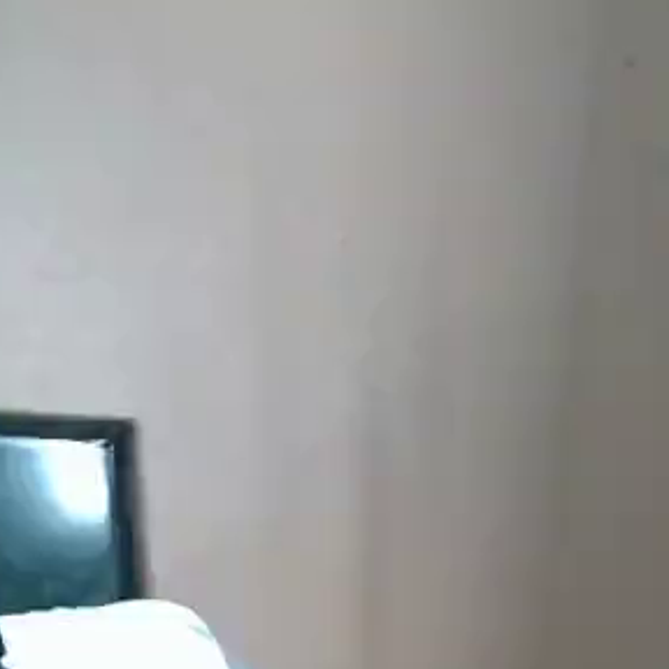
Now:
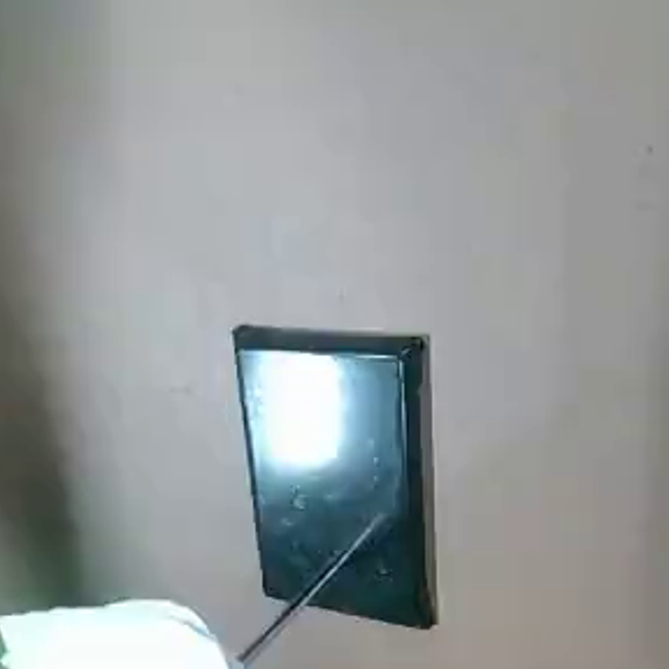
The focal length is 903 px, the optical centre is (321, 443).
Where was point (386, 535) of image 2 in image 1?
hidden
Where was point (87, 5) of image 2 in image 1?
out of view
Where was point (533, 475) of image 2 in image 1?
[247, 558]
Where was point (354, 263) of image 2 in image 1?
[56, 340]
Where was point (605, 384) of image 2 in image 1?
[312, 469]
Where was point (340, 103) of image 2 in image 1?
[34, 173]
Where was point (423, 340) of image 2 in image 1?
[132, 424]
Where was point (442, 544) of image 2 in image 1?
hidden
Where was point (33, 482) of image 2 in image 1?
out of view
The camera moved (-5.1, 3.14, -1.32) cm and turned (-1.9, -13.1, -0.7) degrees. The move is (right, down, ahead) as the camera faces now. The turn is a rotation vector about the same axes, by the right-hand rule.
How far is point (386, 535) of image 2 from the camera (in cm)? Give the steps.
Same point in image 1: hidden, so can't triangulate
Depth by eye ≈ 60.4 cm
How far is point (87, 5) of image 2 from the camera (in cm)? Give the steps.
Same point in image 1: out of view, so can't triangulate
Depth by eye ≈ 56.5 cm
